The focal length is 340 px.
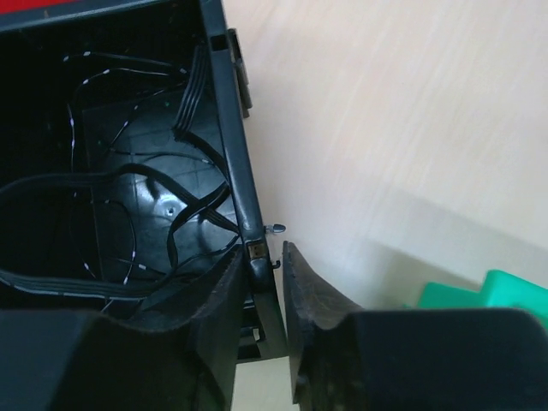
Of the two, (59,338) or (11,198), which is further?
(11,198)

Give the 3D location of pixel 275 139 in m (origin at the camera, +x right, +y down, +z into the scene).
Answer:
(0.000, -0.044, 0.217)

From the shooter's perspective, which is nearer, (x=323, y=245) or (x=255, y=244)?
(x=255, y=244)

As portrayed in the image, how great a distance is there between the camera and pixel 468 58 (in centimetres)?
22.0

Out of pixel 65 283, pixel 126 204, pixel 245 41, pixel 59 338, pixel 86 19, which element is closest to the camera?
pixel 59 338

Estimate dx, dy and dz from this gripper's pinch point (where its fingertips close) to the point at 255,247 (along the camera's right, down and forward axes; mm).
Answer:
(-3, -4, -17)

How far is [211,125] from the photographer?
7.91 inches

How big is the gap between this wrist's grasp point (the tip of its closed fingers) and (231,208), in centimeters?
6.1

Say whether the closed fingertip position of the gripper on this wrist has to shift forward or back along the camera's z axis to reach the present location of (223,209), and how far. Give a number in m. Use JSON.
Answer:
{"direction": "forward", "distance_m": 0.054}

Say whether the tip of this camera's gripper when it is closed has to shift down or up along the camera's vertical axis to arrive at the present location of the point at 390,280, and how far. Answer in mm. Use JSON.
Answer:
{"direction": "down", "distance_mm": 25}

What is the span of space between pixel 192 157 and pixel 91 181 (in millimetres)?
58

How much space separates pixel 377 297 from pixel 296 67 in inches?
6.12

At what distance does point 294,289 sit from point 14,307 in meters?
0.13

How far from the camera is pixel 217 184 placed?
7.94 inches

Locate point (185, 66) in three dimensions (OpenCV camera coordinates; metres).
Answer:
(-0.048, -0.075, 0.178)

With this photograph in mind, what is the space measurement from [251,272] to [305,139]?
0.11 m

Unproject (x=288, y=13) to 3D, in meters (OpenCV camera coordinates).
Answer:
(0.008, -0.132, 0.227)

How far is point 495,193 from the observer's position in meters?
0.21

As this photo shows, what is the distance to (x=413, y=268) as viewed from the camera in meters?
0.20

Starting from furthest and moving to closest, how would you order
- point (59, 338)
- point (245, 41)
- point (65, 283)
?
point (245, 41) → point (65, 283) → point (59, 338)

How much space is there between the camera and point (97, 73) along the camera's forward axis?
17.3 centimetres

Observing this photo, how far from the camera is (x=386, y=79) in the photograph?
0.722 ft

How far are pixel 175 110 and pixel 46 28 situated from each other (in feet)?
0.24

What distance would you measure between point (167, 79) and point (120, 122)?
4.1 cm

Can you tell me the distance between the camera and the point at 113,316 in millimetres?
196

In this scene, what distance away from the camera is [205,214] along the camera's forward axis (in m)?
0.20

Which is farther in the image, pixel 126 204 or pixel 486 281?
pixel 126 204
